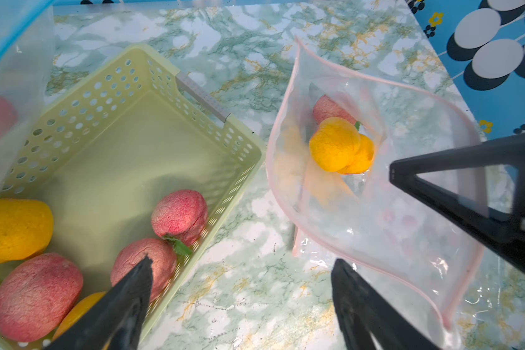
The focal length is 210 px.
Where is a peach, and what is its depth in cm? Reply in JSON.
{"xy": [35, 297], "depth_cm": 19.8}
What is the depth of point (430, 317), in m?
0.321
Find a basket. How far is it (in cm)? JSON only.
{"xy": [123, 143], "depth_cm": 30.4}
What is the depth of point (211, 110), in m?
0.263
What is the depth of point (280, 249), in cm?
30.8
